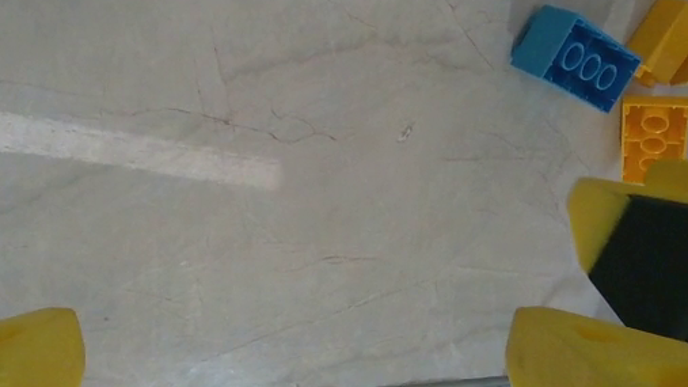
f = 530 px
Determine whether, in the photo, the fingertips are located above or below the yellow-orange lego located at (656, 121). below
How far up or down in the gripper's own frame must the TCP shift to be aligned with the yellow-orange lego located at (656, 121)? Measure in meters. down: 0.053 metres
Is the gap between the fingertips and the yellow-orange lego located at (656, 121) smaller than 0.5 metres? yep
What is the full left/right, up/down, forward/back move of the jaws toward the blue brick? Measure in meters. right: 0.122 metres, up: 0.001 metres, forward: 0.163 metres
